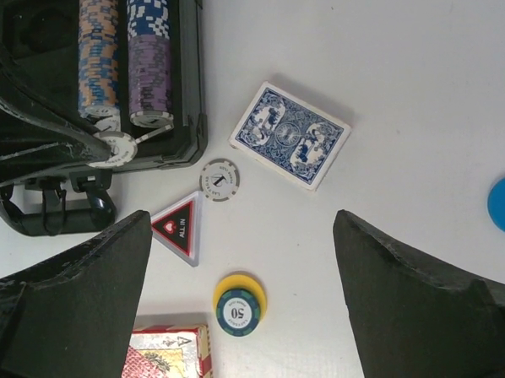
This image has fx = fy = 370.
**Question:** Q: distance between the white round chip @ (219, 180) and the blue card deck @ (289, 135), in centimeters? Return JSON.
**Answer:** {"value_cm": 8.0}

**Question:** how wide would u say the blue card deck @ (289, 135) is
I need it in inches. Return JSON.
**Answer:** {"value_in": 3.5}

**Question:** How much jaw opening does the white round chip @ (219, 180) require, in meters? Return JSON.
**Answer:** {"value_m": 0.040}

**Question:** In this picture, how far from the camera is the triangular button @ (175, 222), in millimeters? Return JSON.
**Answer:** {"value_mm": 350}

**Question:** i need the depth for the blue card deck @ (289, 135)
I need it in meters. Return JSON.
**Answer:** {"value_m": 0.317}

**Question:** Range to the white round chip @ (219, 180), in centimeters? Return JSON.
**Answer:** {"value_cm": 34.9}

